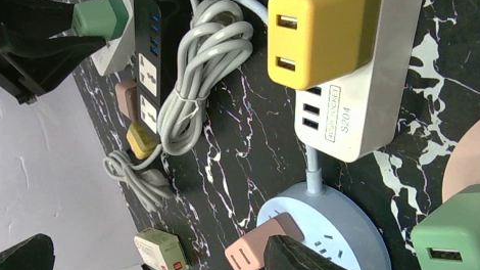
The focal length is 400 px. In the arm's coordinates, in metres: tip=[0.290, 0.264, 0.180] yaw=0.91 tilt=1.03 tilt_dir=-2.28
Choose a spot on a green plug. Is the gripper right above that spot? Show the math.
Green plug: pixel (101, 16)
Going straight down, the gripper lands at: (427, 109)
Offset right in the image ≈ -0.282 m
Offset up in the image ≈ -0.048 m (measured parallel to the ground, though from here the point appears above the landing spot)
Image right, in the arm's axes = (cos(yaw), sin(yaw)) = (cos(0.91), sin(0.91)) = (0.614, 0.790)
Image up, in the arm's axes = (-sin(yaw), cos(yaw)) = (-0.790, 0.614)
Move = offset right × image right + offset up × image up = -0.282 × (0.614, 0.790) + (-0.048) × (-0.790, 0.614) = (-0.135, -0.252) m
Target = tip + move = (0.290, 0.264) + (-0.135, -0.252) = (0.155, 0.012) m
Distance to move = √((-0.135)² + (-0.252)²) = 0.286 m
Lined up (within 0.02 m)? 0.286 ≥ 0.02, so no
